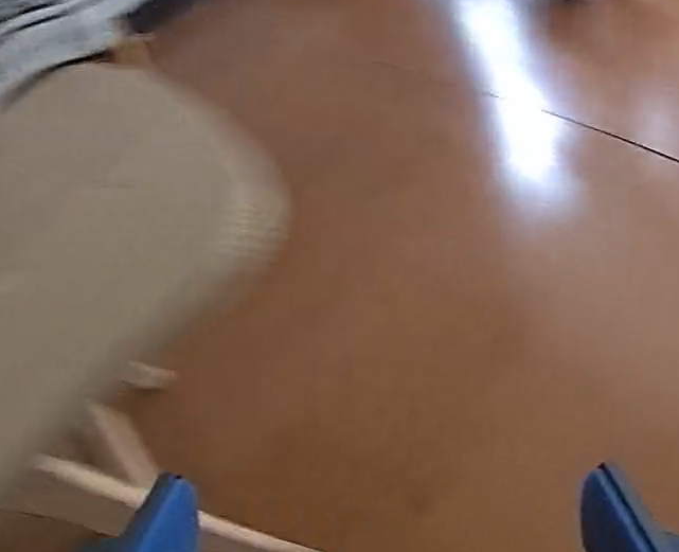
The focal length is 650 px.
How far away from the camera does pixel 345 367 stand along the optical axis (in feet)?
2.656

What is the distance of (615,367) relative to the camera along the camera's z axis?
0.684 m

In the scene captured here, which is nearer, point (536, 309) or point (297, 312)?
point (536, 309)

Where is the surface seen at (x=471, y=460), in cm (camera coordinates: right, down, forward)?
(14.1, 19.7, 66.8)

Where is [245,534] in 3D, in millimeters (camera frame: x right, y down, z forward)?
(-89, 233, 557)

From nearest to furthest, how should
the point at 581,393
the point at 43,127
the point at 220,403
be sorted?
1. the point at 43,127
2. the point at 581,393
3. the point at 220,403

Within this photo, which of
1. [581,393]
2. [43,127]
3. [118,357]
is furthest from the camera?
[581,393]

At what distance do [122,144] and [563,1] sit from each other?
3.821 feet

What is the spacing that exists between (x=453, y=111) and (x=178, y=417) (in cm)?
68.5

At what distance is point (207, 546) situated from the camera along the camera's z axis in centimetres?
52.4

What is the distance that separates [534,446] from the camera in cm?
65.5

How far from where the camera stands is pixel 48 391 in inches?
12.08

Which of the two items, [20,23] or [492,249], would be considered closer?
[492,249]

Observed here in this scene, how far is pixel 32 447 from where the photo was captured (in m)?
0.289

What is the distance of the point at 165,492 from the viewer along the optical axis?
0.343ft

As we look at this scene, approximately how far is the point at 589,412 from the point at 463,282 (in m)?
0.253

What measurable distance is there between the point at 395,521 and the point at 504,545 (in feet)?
0.391

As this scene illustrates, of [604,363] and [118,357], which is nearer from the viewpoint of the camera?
[118,357]

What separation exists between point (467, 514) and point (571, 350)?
229mm

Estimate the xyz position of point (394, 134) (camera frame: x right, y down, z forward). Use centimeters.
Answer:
(9.3, -24.7, 111.3)

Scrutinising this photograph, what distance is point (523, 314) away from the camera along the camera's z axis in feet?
2.545

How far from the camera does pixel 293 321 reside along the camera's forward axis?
35.02 inches

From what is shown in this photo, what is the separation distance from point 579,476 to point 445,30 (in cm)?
103.3
